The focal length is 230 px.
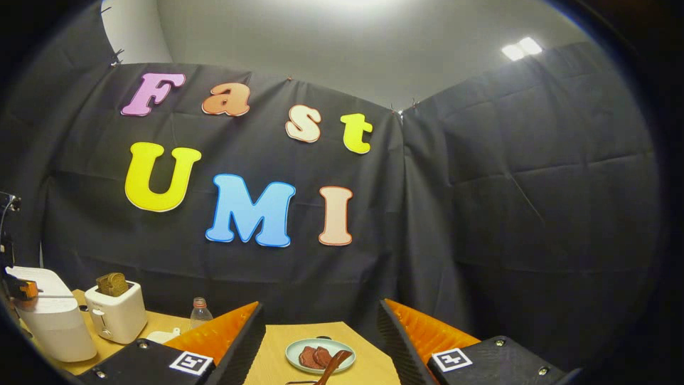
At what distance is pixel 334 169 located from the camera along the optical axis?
115.4cm

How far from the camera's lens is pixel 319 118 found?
120.6 cm

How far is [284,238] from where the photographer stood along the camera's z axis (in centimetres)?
93.9

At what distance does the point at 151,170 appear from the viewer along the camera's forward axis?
2.342 feet

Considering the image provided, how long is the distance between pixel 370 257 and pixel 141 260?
106.6cm

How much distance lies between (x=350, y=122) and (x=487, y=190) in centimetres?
86.4

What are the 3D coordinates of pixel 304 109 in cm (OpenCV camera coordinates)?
(-19.3, -52.0, 117.4)

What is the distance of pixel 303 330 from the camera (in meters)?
0.685

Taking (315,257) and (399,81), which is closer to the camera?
(315,257)

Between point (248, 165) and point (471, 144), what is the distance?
1.070m

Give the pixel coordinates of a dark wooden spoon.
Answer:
[323,382]

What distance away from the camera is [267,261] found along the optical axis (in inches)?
34.67

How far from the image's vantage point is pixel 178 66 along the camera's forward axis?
815 millimetres

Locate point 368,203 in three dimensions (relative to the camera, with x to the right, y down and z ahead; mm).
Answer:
(137, 65, 1166)

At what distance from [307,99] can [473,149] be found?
929 mm

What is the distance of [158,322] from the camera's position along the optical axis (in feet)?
1.504

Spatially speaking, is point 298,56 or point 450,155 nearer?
point 450,155

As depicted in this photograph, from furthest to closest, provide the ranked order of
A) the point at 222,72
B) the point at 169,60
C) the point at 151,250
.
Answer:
1. the point at 169,60
2. the point at 222,72
3. the point at 151,250
